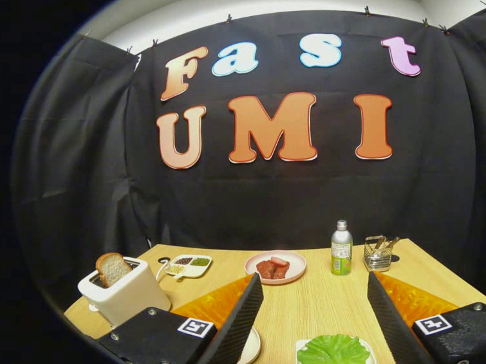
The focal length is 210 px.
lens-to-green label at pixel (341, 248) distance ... 518 mm
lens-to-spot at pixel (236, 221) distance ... 961 mm
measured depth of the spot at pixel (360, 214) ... 770 mm
